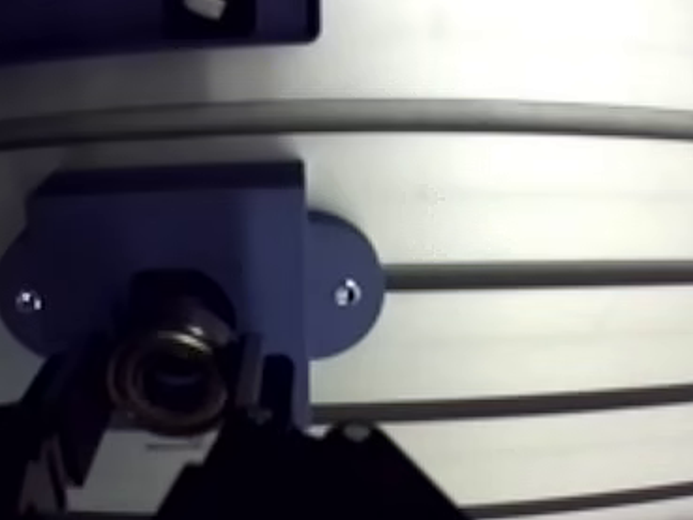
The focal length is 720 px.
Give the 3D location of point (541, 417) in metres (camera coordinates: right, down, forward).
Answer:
(0.070, 0.055, 0.246)

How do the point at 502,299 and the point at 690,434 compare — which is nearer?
the point at 502,299

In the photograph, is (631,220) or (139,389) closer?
(139,389)

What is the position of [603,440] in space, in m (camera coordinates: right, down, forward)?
(0.097, 0.066, 0.252)

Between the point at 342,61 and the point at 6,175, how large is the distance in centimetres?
10.4

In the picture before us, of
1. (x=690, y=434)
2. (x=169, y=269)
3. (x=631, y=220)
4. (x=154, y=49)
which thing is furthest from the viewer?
(x=690, y=434)

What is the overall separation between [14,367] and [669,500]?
0.262m

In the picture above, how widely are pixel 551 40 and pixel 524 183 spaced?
43mm

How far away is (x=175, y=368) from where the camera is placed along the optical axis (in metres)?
0.173

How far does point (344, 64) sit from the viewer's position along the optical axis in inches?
7.59

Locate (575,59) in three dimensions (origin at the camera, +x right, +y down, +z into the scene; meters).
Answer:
(0.066, -0.058, 0.195)

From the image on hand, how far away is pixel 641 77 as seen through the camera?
0.198 m

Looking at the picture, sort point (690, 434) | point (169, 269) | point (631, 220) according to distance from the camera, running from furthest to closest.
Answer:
1. point (690, 434)
2. point (631, 220)
3. point (169, 269)

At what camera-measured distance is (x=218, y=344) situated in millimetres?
172

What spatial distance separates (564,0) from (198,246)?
4.83 inches

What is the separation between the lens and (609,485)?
26.1 centimetres

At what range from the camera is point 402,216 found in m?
0.212

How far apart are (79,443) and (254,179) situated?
0.082 metres

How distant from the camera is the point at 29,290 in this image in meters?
0.203

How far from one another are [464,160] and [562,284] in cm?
5.5

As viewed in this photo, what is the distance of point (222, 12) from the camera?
0.165m

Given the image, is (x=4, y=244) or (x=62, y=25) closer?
(x=62, y=25)

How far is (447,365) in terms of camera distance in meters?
0.233
